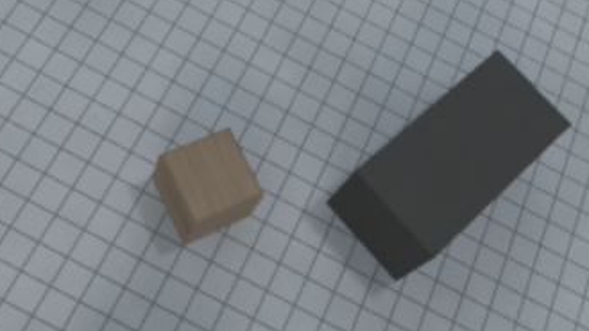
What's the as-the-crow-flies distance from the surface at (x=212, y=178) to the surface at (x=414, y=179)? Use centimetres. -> 7
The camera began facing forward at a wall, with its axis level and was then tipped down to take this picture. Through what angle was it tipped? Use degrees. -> 66
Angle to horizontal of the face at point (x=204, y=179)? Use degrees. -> 0
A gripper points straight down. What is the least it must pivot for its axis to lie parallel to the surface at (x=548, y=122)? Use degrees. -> 90
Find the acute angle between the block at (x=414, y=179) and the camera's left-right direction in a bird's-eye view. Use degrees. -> 43
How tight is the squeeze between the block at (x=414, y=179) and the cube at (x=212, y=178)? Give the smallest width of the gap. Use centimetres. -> 3
